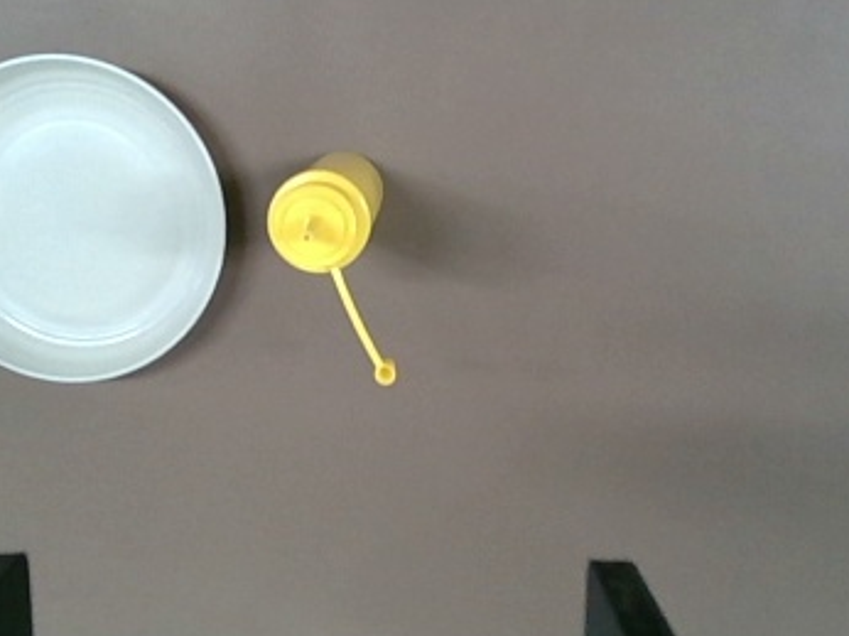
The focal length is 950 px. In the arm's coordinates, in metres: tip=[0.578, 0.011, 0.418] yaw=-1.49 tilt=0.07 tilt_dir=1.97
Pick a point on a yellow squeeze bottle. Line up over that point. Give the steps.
Yellow squeeze bottle: pixel (327, 205)
Spot straight below the gripper: (403, 237)
Error right in the image ≈ -0.027 m
Error up in the image ≈ 0.035 m
Image right, in the arm's axes = (cos(yaw), sin(yaw)) = (cos(-1.49), sin(-1.49)) = (0.081, -0.997)
Image up, in the arm's axes = (-sin(yaw), cos(yaw)) = (0.997, 0.081)
Move = error right * image right + error up * image up = -0.027 * (0.081, -0.997) + 0.035 * (0.997, 0.081) = (0.033, 0.030) m
Target = tip + move = (0.578, 0.011) + (0.033, 0.030) = (0.611, 0.041) m
Distance to move = sqrt(0.033^2 + 0.030^2) = 0.045 m
Lined up before moving (within 0.02 m)? 0.045 >= 0.02, so no
